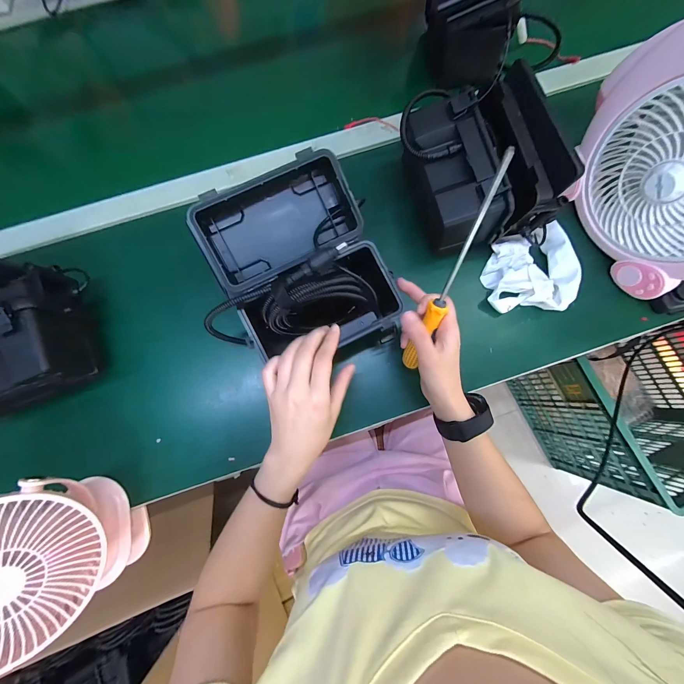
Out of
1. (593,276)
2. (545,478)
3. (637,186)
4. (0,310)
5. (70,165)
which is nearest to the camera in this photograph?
(0,310)

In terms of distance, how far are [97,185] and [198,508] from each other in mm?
876

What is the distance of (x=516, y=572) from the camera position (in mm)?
231

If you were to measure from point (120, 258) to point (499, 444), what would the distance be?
121.7 centimetres

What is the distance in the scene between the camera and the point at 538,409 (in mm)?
1011

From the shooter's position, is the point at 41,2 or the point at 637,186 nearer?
the point at 637,186

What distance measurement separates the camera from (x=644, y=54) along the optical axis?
1.030ft

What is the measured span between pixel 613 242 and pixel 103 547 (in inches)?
28.46

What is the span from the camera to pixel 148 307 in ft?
1.45

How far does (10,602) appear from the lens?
0.27 meters

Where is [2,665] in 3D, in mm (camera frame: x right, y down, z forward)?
(-310, 295, 273)

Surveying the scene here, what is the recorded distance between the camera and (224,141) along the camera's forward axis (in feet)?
2.45

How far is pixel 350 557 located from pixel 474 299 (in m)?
0.35

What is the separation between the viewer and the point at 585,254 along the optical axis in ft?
1.36

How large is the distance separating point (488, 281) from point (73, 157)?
0.92m

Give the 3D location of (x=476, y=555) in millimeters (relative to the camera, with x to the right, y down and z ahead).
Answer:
(112, 177, 249)

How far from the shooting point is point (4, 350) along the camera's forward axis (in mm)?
320

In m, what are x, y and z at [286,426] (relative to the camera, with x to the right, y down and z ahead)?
(-0.057, 0.087, 0.306)

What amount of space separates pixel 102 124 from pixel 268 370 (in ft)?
2.56

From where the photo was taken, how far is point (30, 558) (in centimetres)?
28.4

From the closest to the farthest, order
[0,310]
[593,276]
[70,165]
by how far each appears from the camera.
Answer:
[0,310] < [593,276] < [70,165]

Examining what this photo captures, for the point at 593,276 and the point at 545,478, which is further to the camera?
the point at 545,478

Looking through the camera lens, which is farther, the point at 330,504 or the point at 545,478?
the point at 545,478
